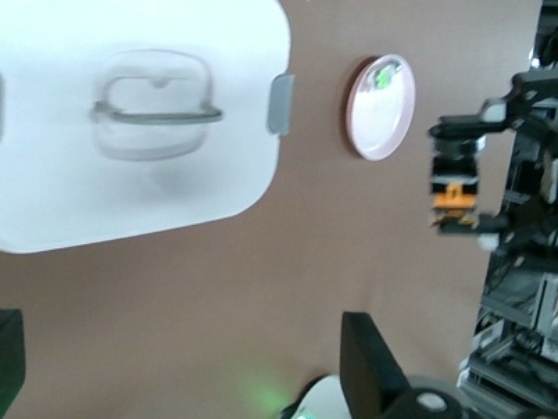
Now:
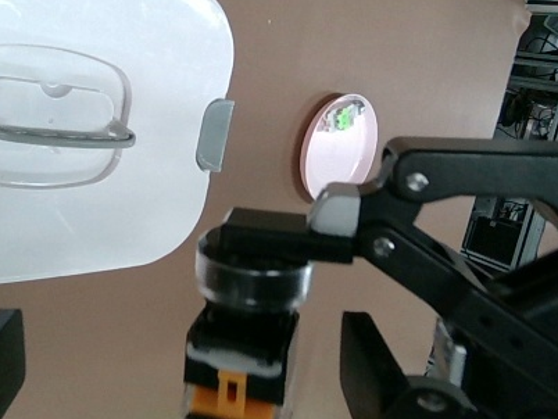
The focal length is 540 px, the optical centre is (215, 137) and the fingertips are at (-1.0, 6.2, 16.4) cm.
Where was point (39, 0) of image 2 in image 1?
[143, 15]
